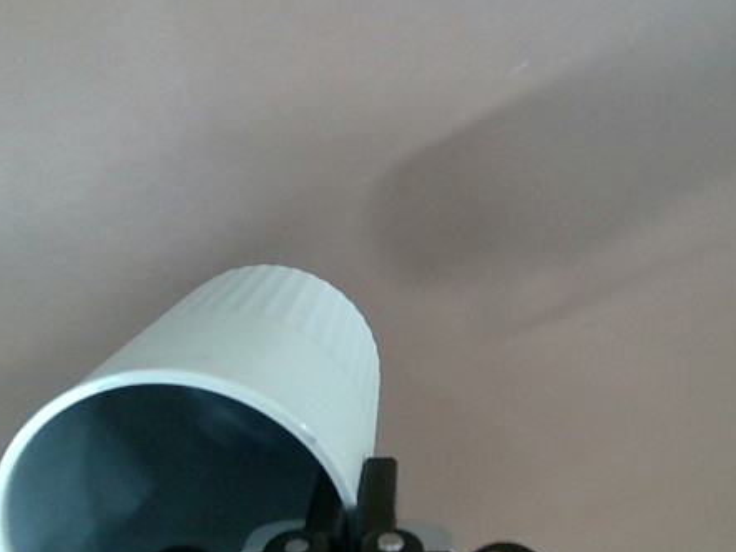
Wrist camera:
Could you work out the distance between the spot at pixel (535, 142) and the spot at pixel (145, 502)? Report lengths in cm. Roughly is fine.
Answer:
Roughly 22 cm.
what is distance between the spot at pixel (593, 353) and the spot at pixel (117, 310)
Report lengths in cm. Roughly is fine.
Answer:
I get 26 cm.
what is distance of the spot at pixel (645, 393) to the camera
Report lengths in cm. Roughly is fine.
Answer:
Somewhere near 34 cm.
